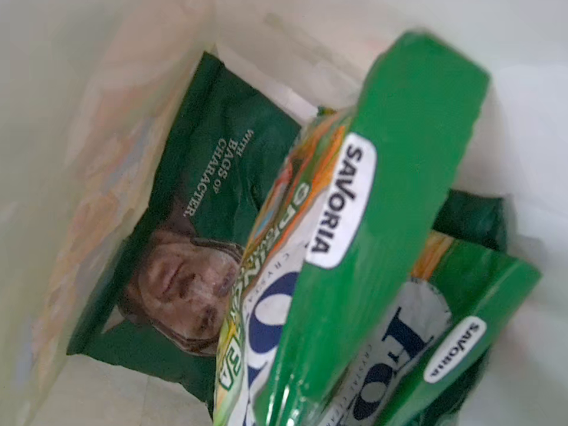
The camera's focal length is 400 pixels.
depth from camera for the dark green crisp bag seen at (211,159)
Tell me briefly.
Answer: Roughly 22.4 cm from the viewpoint.
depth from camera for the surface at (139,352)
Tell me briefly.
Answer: Roughly 23.6 cm from the viewpoint.
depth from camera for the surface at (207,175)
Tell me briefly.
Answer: Roughly 22.4 cm from the viewpoint.
